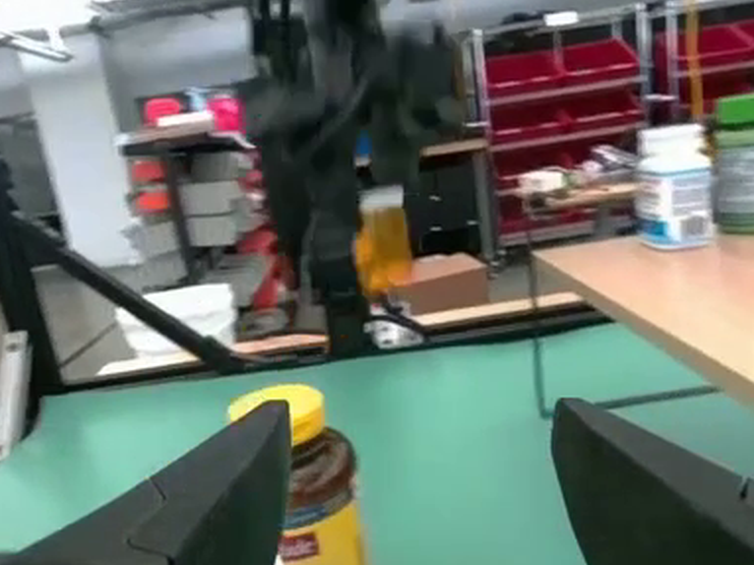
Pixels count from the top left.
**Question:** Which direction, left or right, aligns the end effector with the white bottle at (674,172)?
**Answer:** right

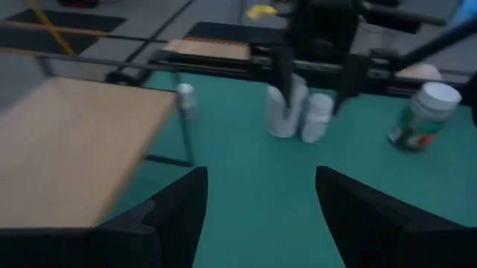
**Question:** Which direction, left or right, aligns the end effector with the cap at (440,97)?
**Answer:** right

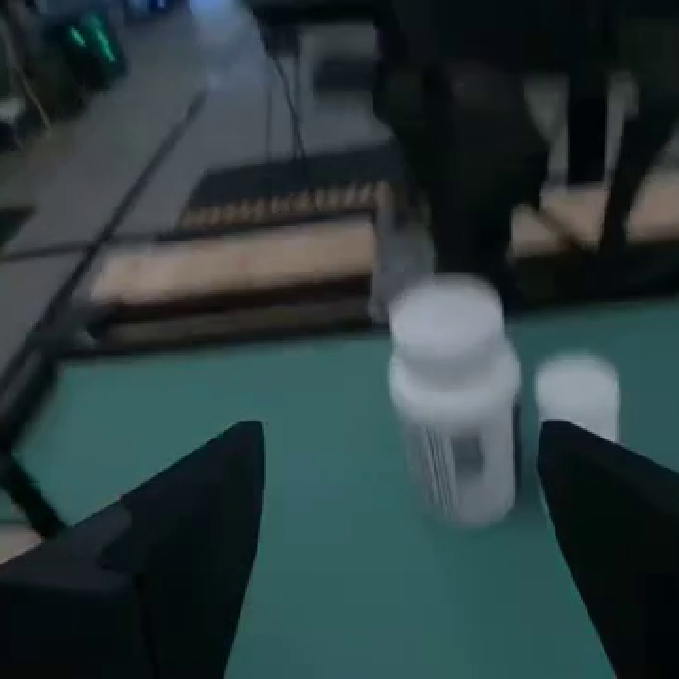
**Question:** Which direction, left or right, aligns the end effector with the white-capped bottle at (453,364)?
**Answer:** right

